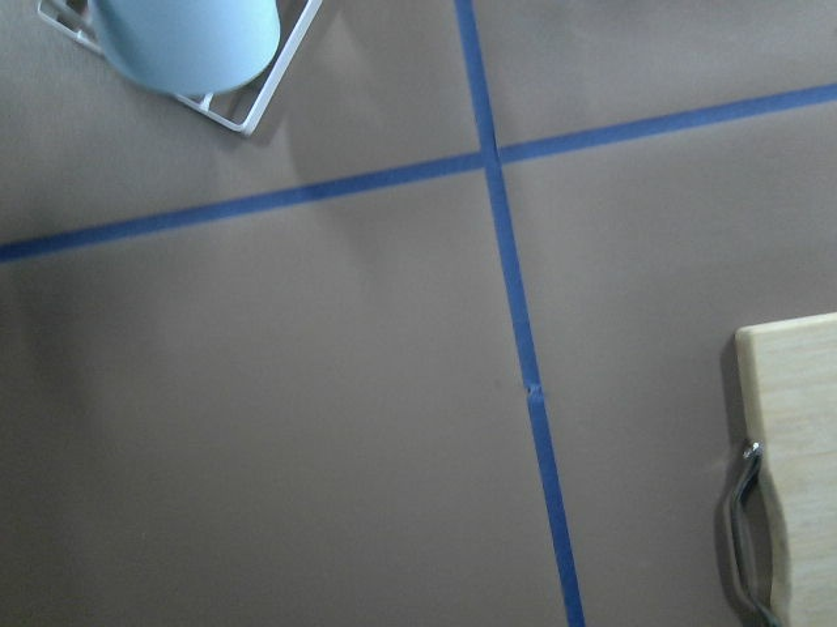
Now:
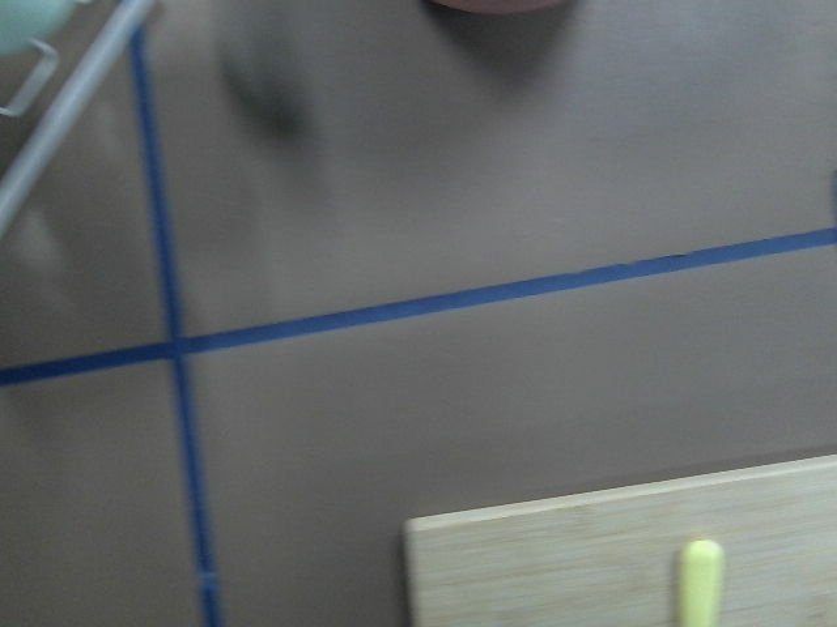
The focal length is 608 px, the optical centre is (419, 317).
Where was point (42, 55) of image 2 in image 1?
out of view
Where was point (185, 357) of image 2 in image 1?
[499, 166]
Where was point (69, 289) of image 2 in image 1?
[380, 99]
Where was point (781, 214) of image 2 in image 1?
out of view
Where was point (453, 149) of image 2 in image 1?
out of view
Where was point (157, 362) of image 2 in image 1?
[471, 172]
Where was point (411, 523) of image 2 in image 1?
[748, 329]
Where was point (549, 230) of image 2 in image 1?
out of view
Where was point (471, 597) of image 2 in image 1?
[815, 398]
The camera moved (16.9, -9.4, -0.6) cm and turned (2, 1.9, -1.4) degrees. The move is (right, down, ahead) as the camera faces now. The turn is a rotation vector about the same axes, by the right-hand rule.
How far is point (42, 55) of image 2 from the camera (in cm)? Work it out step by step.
Same point in image 1: out of view, so can't triangulate
Depth ~ 34.7 cm
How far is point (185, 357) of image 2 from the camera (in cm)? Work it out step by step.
Same point in image 1: (499, 166)
Lens distortion: small
Corrected for the turn = (499, 166) rotated by (-2, -1.9, 1.4) degrees = (481, 191)
Parallax in x = 481 - 185 = 296 px
Pixels from centre = 481 - 419 = 62 px
Depth = (focal length * move right - pixels from centre * move ahead) / parallax = (608 * 16.9 - 62 * (-0.6)) / 296 = (10275.2 - (-37.2)) / 296 = 10312.4 / 296 = 34.8 cm
